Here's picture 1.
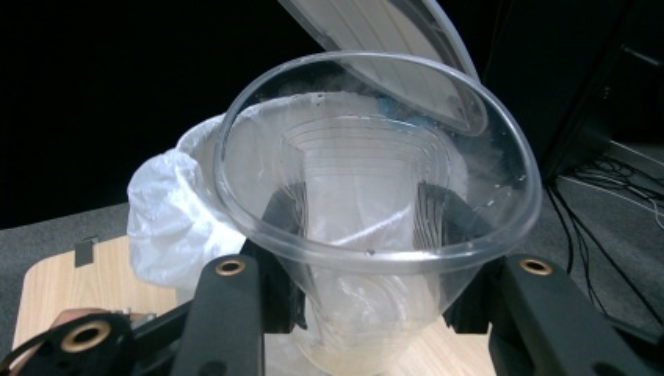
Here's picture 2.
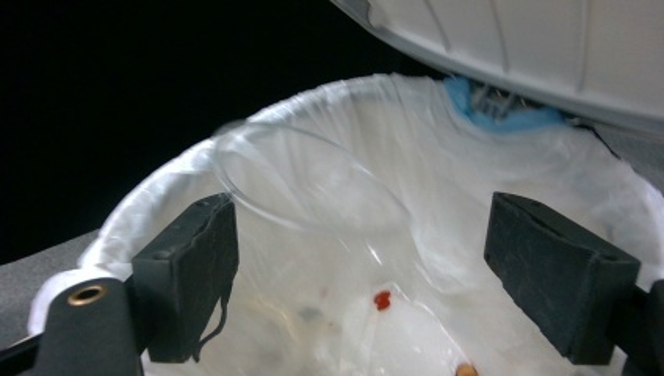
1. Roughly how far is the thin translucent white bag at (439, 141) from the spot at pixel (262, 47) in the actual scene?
Approximately 2.9 feet.
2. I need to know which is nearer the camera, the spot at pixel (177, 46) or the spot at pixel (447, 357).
The spot at pixel (447, 357).
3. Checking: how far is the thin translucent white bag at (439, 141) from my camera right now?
Approximately 0.6 feet.
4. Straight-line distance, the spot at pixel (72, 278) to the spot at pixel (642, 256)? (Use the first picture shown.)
Approximately 6.1 feet.
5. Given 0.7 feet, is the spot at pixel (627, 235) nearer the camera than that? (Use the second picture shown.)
Yes.
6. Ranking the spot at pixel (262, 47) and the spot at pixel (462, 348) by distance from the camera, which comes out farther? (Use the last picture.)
The spot at pixel (262, 47).
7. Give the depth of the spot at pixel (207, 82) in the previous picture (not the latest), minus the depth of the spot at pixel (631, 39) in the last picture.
3.2 feet.
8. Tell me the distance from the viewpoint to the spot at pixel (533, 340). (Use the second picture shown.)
Approximately 0.7 feet.
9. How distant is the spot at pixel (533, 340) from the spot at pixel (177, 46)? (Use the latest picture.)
Approximately 3.1 feet.
